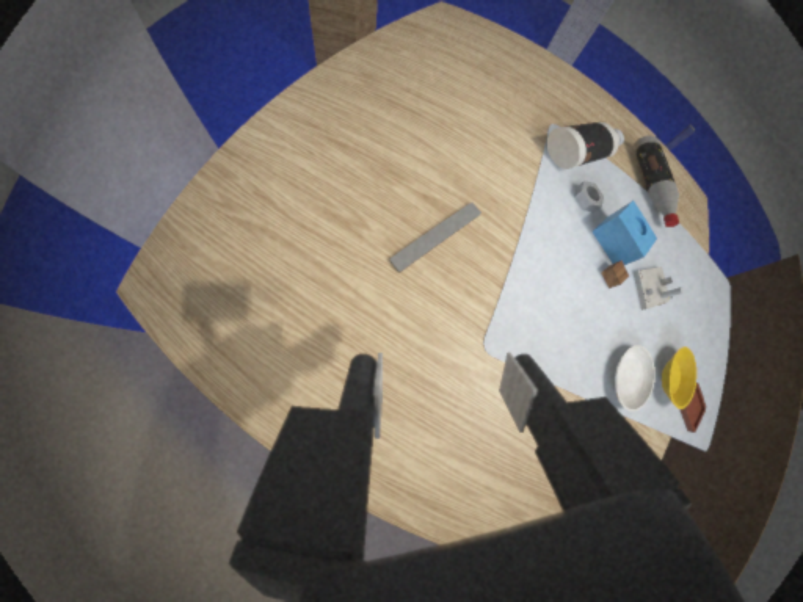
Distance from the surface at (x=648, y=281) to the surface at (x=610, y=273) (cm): 9 centimeters
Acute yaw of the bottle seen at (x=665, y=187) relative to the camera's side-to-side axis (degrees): 86°
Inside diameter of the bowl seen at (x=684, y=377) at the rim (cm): 9 centimeters
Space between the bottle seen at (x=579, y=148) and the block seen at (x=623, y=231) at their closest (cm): 8 centimeters
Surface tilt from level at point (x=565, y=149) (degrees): 90°
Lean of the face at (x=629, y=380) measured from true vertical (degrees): 90°
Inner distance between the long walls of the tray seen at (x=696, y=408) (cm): 5 centimeters
